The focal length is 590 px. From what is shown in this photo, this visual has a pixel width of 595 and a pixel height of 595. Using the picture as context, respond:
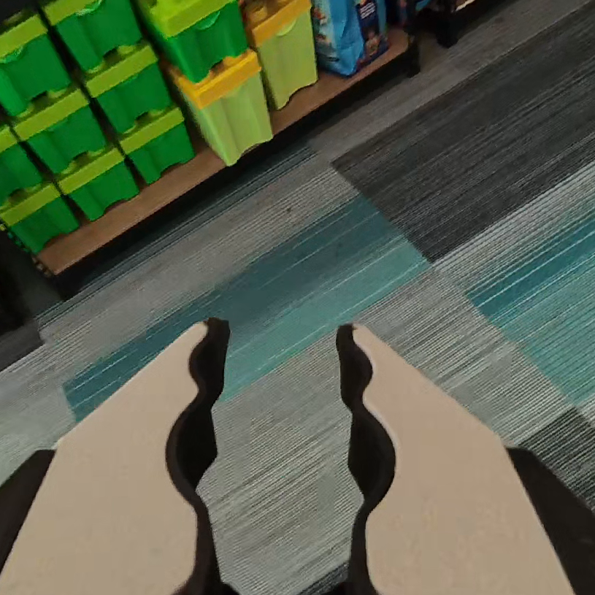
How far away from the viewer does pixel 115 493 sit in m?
0.082

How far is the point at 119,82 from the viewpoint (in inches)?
57.85

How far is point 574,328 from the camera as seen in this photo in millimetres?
1260

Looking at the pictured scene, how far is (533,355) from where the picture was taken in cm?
124.3

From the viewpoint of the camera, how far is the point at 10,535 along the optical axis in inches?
2.92

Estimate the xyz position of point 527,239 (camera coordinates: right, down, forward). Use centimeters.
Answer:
(53.7, -11.7, 141.7)

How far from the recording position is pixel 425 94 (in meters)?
1.782

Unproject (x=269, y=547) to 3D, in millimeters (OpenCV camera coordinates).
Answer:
(-55, 514, 1124)

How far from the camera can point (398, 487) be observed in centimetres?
8.3

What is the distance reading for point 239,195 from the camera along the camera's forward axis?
5.667ft

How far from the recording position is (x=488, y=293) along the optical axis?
1.358 metres
